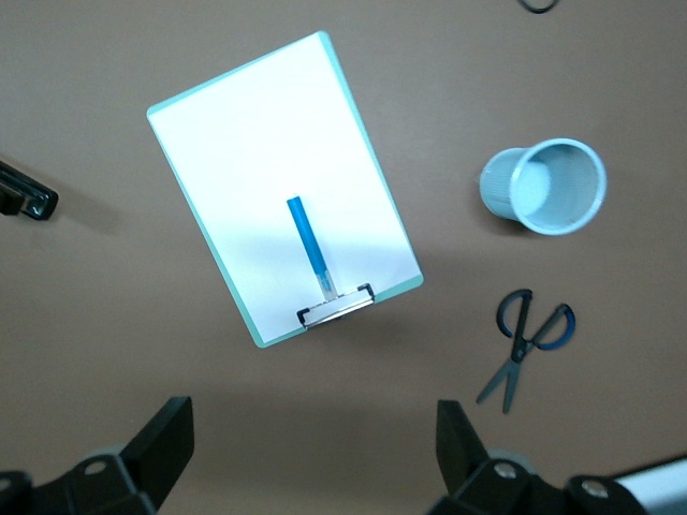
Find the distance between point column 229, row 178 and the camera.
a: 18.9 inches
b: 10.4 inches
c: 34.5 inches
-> a
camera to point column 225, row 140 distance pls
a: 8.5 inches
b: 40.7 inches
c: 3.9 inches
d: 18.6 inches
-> d
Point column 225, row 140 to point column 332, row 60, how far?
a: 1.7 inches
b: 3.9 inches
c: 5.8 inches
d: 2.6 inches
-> c
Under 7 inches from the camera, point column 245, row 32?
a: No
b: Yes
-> a
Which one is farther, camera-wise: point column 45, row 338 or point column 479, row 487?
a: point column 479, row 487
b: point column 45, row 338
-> b
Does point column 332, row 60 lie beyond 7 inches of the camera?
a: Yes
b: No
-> a
